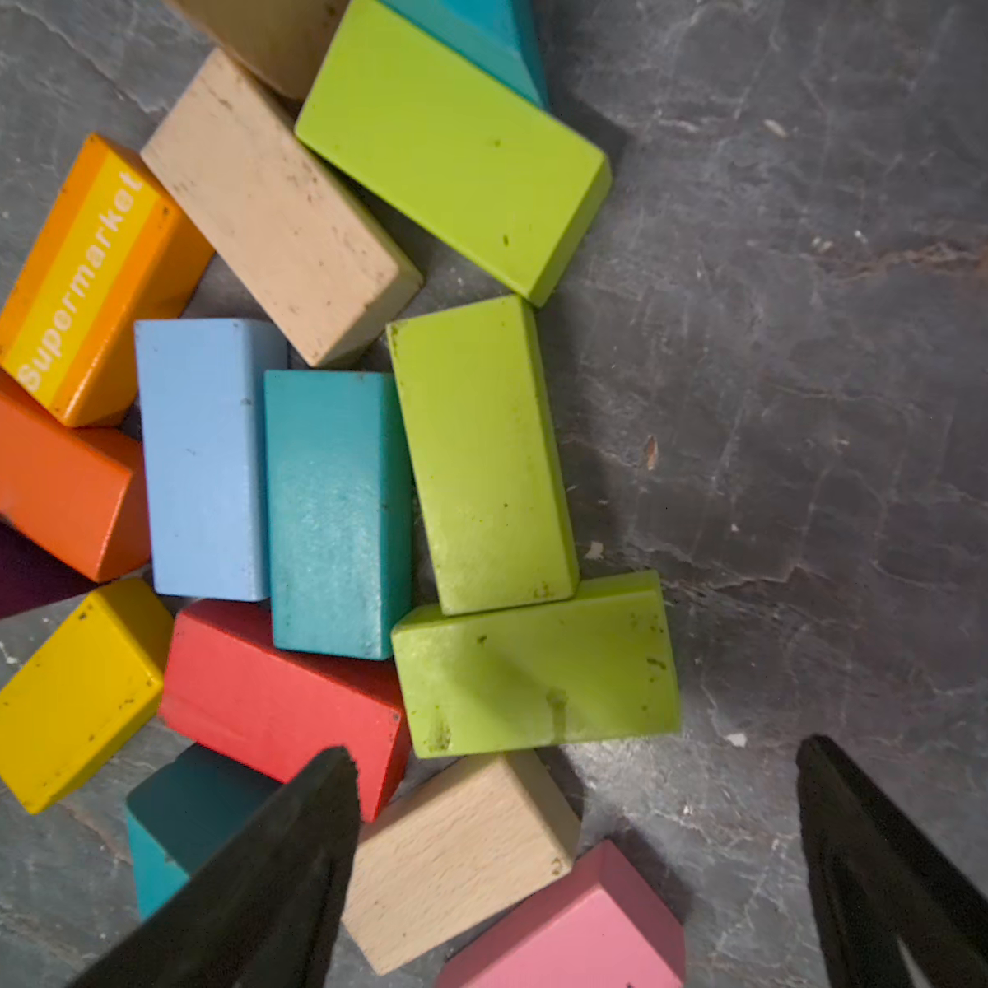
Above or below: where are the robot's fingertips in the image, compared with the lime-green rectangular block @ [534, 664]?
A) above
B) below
B) below
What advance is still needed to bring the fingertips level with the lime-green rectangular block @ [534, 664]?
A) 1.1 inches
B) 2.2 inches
A) 1.1 inches
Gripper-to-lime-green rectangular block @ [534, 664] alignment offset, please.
0.4 inches to the left, 0.0 inches up
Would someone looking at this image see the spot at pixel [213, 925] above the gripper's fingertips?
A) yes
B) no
B) no
